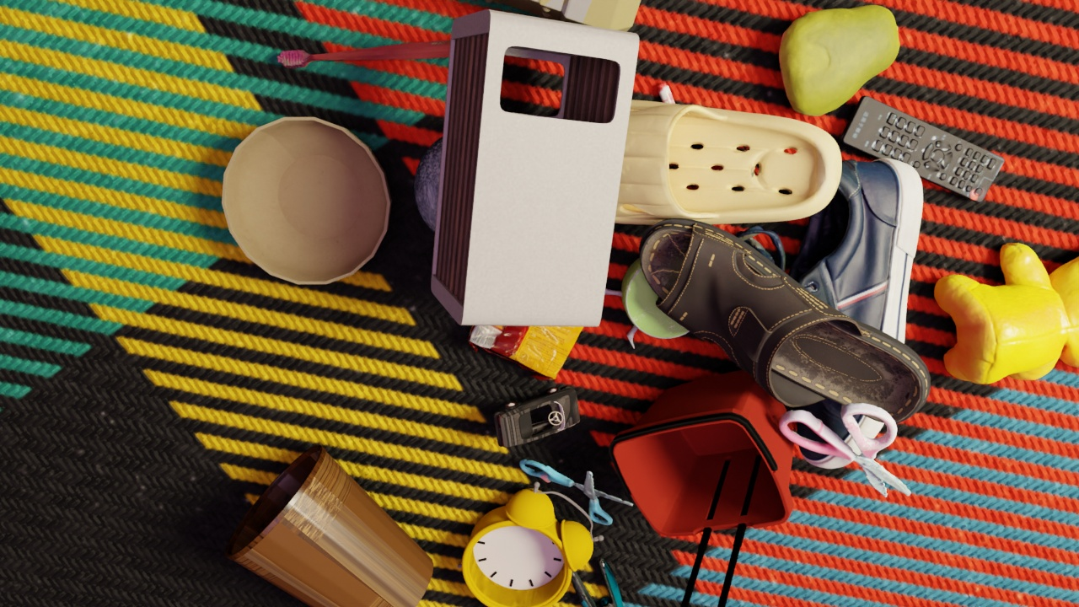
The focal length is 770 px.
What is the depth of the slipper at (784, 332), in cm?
65.2
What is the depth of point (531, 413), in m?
0.747
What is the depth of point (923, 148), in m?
0.707
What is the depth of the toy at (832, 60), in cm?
68.4
